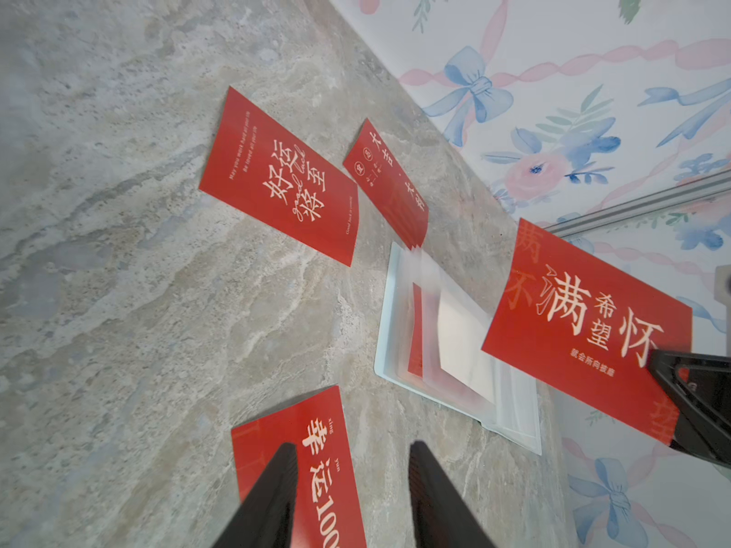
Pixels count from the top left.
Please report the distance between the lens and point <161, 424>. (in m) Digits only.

0.158

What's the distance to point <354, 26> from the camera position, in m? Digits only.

0.419

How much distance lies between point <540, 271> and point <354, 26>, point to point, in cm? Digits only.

40.0

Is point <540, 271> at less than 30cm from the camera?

yes

